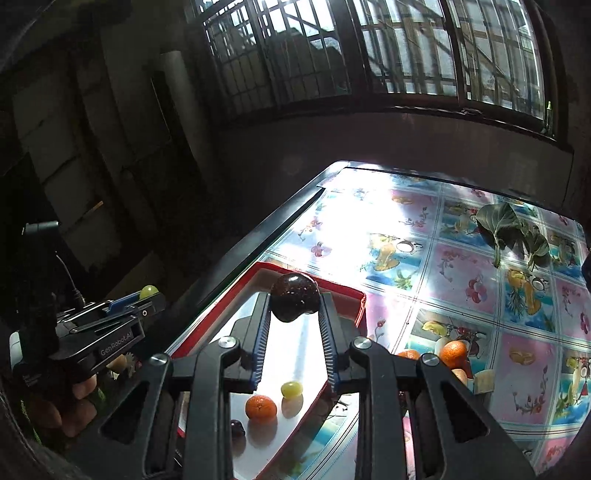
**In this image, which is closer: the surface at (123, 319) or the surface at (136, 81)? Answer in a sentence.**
That's the surface at (123, 319).

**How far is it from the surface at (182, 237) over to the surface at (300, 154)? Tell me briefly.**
Around 44.5 inches, point to point.

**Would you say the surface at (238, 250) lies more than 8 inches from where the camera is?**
yes

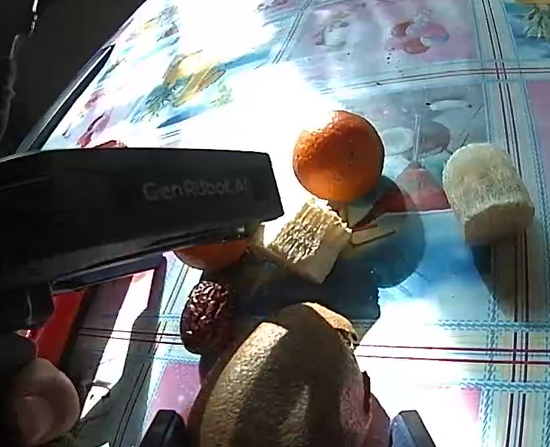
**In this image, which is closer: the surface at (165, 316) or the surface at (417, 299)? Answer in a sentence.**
That's the surface at (417, 299).

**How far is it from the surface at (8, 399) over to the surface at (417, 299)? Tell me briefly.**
Around 5.0 inches, point to point.

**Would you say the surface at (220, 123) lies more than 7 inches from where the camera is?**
yes

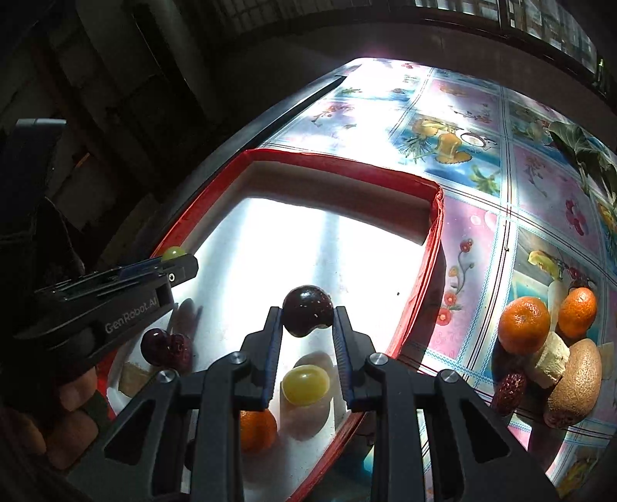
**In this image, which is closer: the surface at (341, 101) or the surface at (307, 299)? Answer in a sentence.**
That's the surface at (307, 299).

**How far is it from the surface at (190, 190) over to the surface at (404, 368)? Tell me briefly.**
Around 11.7 inches, point to point.

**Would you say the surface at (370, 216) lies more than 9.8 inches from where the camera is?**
no

